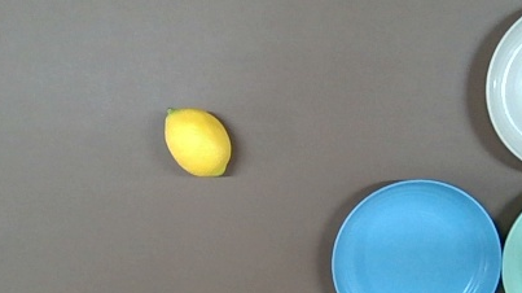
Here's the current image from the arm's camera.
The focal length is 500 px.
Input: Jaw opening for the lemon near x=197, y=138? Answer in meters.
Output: 0.067 meters
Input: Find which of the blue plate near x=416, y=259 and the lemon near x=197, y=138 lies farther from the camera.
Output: the blue plate
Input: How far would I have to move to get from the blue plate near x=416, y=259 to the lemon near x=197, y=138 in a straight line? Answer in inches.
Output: 11.8 inches
